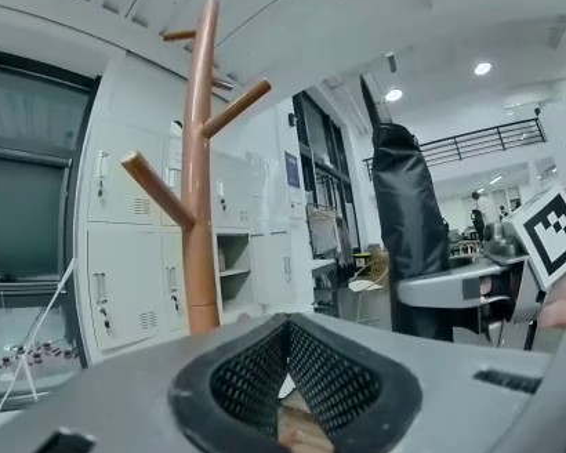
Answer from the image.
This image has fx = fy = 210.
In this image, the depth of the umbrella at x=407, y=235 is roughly 0.19 m.
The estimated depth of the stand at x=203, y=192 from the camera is 0.21 m.
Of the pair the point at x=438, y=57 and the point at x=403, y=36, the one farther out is the point at x=438, y=57.
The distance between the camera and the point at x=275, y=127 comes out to 2.50 m.
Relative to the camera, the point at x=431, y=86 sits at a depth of 4.60 m.
